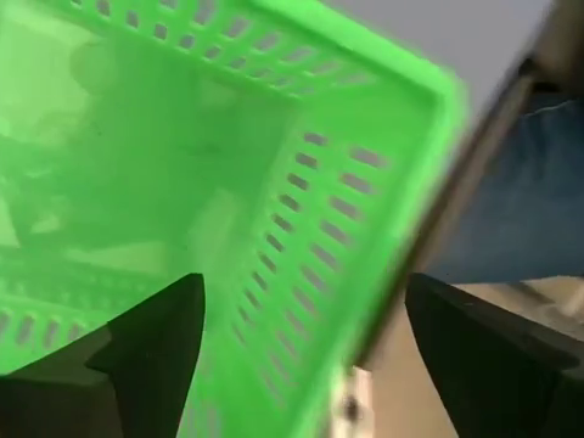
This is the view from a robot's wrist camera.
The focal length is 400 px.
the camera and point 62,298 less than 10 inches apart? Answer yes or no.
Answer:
yes
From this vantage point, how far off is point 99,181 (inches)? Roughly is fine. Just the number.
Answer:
5
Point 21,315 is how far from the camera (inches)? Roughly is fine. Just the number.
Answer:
5
